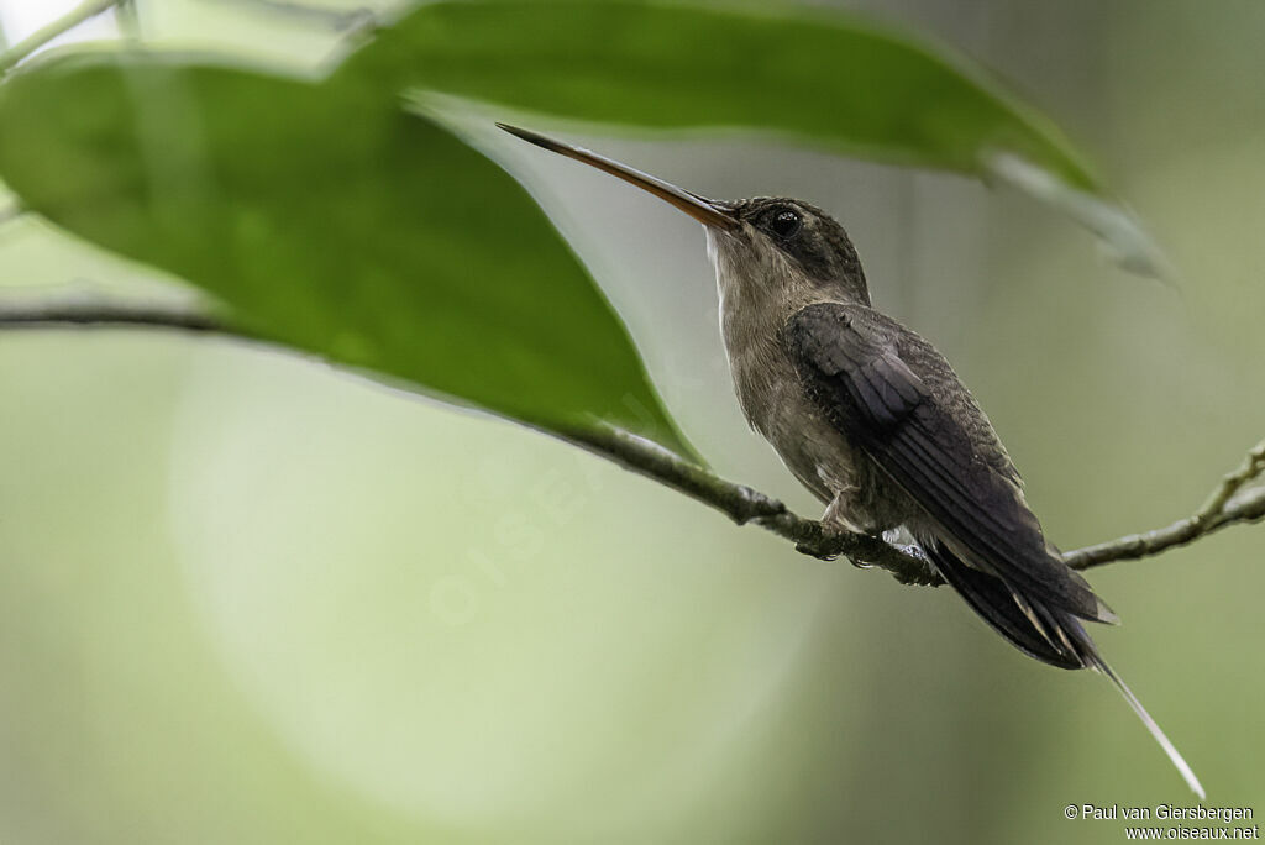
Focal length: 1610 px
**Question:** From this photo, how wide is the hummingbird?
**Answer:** The breadth of the hummingbird is about 0.025 meters.

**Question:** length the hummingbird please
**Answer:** Tip to tip, the hummingbird measures about 0.127 meters.

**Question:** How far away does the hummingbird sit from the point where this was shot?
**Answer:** As far as I can tell, the hummingbird is 0.210 meters from the camera.

